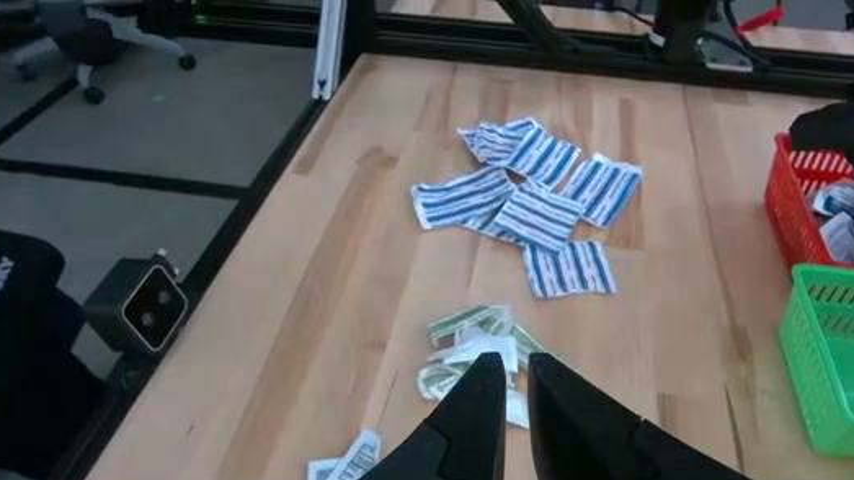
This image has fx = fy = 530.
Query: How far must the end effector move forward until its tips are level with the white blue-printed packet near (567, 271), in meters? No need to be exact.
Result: 0.28 m.
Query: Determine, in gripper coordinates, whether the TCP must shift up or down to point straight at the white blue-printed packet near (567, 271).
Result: Down.
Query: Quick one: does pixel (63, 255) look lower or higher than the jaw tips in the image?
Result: Higher.
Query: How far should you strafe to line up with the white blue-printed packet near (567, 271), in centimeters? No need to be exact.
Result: 6 cm right.
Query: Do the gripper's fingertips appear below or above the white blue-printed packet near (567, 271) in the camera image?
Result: Below.
